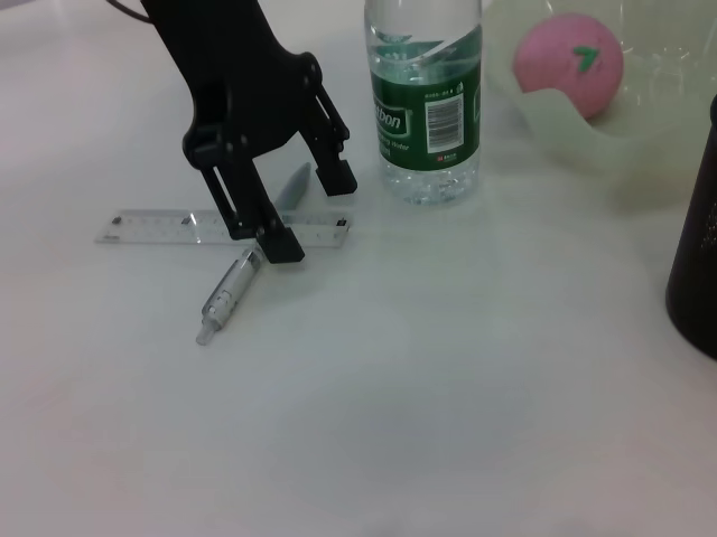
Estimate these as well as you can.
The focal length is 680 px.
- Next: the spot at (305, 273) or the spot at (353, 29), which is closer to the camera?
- The spot at (305, 273).
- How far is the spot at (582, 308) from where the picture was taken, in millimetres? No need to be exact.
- 336 mm.
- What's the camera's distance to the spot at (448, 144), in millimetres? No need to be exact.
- 370 mm.
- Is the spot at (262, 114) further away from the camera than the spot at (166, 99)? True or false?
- False.
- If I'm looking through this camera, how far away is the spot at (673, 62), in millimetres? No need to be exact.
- 474 mm.
